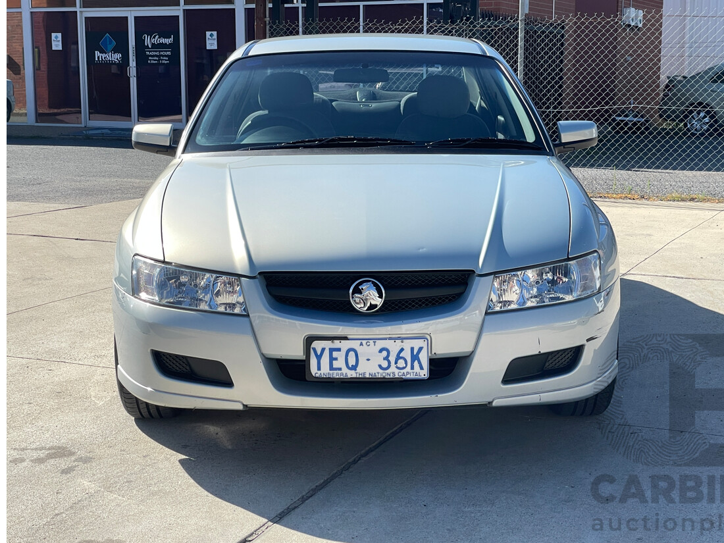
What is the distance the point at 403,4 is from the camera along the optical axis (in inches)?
629

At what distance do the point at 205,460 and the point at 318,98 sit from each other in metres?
1.83

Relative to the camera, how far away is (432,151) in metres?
3.71

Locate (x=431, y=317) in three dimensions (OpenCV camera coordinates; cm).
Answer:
(22, 14, 269)

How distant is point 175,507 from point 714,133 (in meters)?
15.6

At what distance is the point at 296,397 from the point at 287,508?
363mm

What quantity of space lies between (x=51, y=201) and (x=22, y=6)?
12.0 meters

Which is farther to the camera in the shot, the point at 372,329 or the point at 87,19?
the point at 87,19

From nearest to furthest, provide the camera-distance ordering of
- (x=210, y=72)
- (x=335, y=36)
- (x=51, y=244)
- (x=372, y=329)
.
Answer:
(x=372, y=329) < (x=335, y=36) < (x=51, y=244) < (x=210, y=72)

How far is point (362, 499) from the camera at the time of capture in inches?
111

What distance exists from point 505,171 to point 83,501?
6.44 ft

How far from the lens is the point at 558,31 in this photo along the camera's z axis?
13937mm

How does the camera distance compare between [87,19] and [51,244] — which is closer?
[51,244]

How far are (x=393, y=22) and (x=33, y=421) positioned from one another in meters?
13.7

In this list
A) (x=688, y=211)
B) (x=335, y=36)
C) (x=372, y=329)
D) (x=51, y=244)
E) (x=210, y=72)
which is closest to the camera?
(x=372, y=329)

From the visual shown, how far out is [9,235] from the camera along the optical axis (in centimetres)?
718

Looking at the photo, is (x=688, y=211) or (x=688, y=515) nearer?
(x=688, y=515)

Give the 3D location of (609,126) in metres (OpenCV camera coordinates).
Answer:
(4.79, -2.80, 16.60)

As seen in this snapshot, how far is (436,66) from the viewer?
4212 mm

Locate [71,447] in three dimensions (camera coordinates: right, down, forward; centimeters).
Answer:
(-108, 66, 322)

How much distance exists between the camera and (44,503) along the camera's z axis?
279 centimetres

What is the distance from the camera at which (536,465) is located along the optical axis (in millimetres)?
3060

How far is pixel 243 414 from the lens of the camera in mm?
3514
